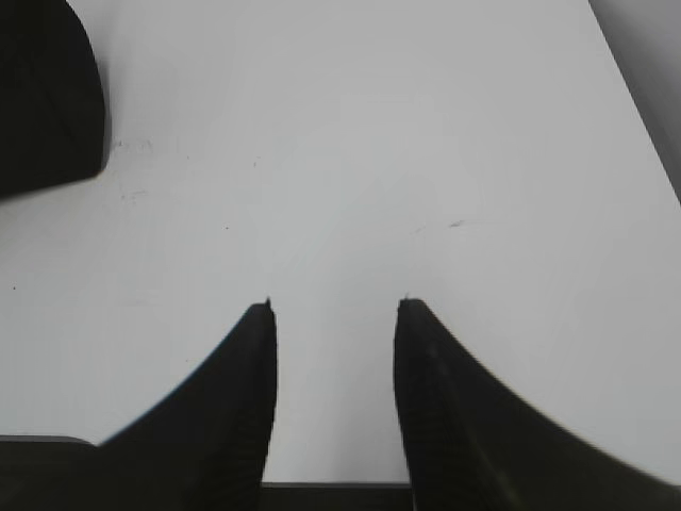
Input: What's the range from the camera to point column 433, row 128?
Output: About 17.3 in
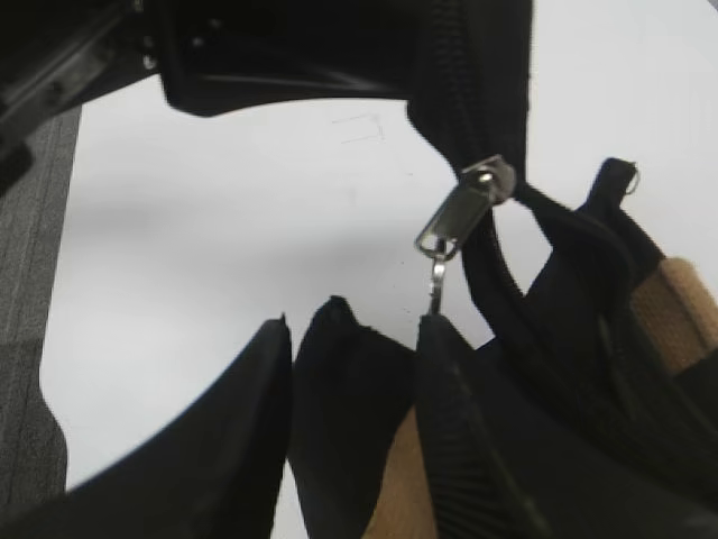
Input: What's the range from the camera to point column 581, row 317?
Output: About 5.3 in
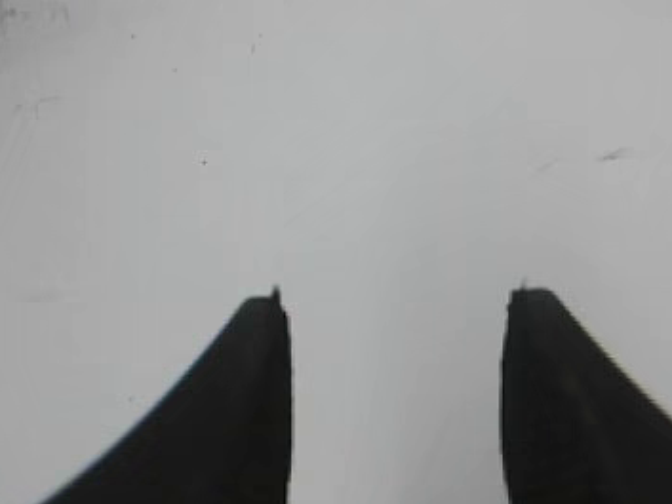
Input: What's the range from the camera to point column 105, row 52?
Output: About 16.8 in
